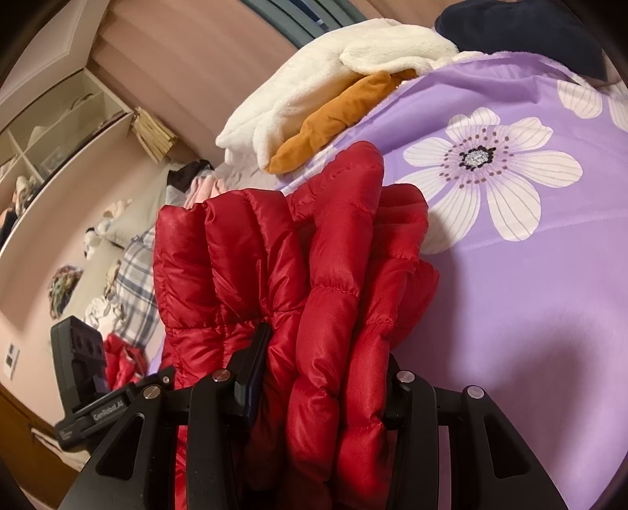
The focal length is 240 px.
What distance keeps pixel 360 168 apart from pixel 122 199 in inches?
47.82

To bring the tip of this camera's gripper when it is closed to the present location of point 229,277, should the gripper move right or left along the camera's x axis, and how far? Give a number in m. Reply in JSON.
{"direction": "left", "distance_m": 0.039}

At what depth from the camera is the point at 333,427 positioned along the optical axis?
0.066 metres

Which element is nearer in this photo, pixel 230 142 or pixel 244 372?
pixel 244 372

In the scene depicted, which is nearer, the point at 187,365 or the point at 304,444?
the point at 304,444

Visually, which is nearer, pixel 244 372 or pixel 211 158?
pixel 244 372

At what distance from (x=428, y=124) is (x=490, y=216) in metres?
0.169

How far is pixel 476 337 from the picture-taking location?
4.41 inches

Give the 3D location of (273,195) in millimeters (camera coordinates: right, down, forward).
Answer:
(-20, -33, 111)

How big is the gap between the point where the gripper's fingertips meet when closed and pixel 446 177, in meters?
0.181

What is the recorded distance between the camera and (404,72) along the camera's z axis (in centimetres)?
25.7

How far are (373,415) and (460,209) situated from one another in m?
0.169

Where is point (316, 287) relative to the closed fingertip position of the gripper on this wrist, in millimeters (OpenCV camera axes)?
(-1, -28, -38)

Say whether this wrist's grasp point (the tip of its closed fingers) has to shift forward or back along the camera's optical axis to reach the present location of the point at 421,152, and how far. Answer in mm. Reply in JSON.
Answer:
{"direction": "forward", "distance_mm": 110}

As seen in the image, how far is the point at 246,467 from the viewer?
6.2 centimetres

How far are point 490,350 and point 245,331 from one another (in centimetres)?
12.9

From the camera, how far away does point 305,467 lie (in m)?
0.061

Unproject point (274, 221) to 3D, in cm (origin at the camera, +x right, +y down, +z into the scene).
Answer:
(-1.8, -1.8, 10.4)

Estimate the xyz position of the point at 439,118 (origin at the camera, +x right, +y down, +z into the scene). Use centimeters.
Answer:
(15.2, -17.9, 23.1)

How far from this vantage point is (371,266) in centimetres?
9.5

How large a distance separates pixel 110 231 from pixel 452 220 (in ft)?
3.640

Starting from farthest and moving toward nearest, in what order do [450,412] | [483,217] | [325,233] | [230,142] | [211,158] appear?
[211,158] → [230,142] → [483,217] → [325,233] → [450,412]

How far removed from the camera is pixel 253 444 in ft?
0.216

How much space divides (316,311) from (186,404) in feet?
0.190

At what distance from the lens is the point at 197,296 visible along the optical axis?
0.103 metres

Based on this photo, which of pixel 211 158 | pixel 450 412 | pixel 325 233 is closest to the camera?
pixel 450 412

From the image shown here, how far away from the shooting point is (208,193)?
2.047 ft
